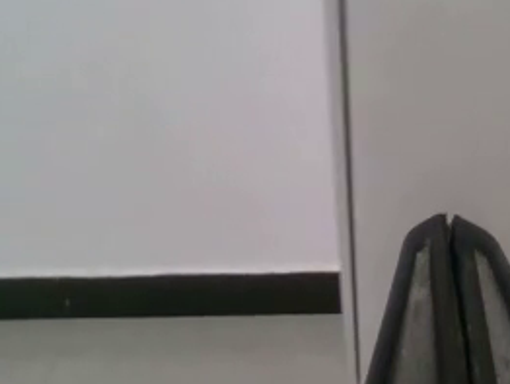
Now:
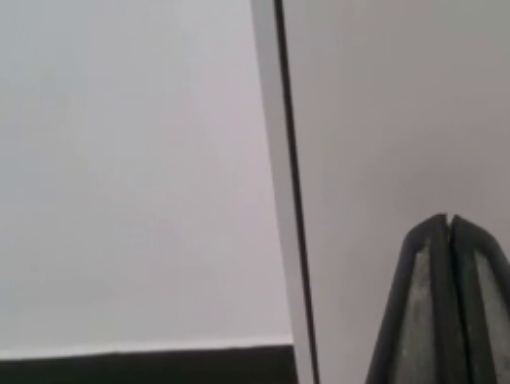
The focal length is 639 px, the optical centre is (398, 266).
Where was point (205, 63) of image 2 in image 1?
[266, 13]
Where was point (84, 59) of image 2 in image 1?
[168, 8]
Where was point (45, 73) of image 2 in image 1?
[135, 20]
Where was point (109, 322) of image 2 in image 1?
[171, 246]
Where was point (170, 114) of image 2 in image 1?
[234, 57]
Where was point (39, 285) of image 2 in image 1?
[115, 209]
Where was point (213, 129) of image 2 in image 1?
[269, 71]
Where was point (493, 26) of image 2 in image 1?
out of view
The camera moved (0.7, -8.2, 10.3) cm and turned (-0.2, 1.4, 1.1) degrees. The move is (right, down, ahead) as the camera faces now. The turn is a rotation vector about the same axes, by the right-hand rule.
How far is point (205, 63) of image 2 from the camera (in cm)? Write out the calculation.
Same point in image 1: (266, 13)
Lens distortion: small
Without the rotation = (266, 13) rotated by (0.2, -1.4, -1.1) degrees = (245, 12)
Shift in y = 12 - 63 = -51 px
Pixels from centre = 12 - 266 = -254 px
Depth = (focal length * move down - pixels from centre * move ahead) / shift = (639 * (-8.2) - (-254) * 10.3) / (-51) = (-5239.8 - (-2616.2)) / (-51) = -2623.6 / (-51) = 51.4 cm
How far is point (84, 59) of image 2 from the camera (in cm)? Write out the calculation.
Same point in image 1: (168, 8)
Lens distortion: small
Without the rotation = (168, 8) rotated by (0.2, -1.4, -1.1) degrees = (145, 8)
Shift in x = 145 - 84 = 61 px
Pixels from centre = 145 - 398 = -253 px
Depth = (focal length * move right - pixels from centre * move ahead) / shift = (639 * 0.7 - (-253) * 10.3) / 61 = (447.3 - (-2605.9)) / 61 = 3053.2 / 61 = 50.1 cm
